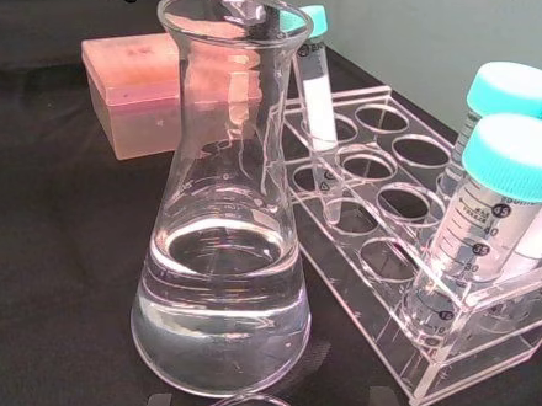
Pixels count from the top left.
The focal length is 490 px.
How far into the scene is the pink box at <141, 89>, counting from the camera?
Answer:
12.6in
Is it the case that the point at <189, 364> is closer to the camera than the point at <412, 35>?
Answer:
Yes
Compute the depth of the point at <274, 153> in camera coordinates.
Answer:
6.7in
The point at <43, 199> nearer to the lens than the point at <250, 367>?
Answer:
No
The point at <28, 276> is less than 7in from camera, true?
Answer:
No
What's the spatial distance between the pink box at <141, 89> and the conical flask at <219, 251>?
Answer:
7.1in
